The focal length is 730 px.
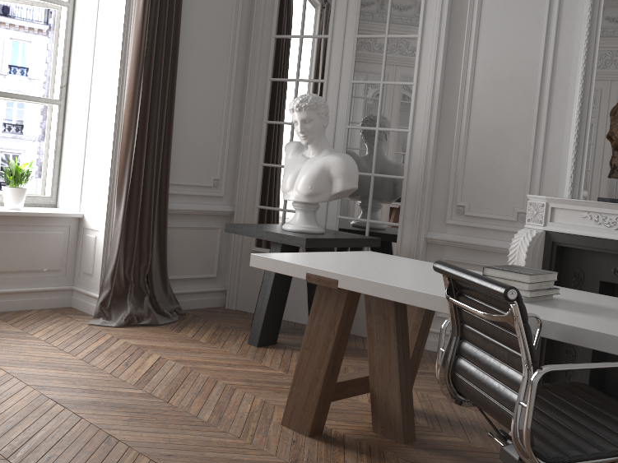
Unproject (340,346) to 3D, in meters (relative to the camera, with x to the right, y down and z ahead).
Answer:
(0.13, 0.49, 3.17)

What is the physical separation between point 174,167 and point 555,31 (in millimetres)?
2809

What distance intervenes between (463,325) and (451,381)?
0.19 metres

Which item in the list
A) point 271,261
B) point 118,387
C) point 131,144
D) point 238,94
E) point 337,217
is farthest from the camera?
point 238,94

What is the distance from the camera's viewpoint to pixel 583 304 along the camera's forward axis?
283 cm

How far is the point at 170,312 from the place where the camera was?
5.26 metres

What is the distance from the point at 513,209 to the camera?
4.87 m

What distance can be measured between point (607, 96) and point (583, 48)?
347 mm

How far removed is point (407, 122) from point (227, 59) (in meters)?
1.54

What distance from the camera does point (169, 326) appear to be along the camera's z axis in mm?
4997

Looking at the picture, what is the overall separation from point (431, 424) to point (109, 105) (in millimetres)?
3051

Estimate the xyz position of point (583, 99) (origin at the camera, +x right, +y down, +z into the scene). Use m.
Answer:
(1.71, -0.83, 4.55)

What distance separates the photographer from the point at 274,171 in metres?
5.62

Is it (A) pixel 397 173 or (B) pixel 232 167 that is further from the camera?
(B) pixel 232 167

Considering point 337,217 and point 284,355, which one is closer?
point 284,355

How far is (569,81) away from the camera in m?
4.68

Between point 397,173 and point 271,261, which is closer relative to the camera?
point 271,261

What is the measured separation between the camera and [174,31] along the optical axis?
5.09 meters

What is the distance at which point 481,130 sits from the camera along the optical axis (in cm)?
494

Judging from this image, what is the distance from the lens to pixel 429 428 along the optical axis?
352 centimetres

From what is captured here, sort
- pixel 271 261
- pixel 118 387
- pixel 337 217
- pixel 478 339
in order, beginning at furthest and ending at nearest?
1. pixel 337 217
2. pixel 118 387
3. pixel 271 261
4. pixel 478 339

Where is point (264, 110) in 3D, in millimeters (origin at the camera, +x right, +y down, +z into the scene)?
(-346, -943, 5618)

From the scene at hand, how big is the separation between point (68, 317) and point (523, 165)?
10.6ft
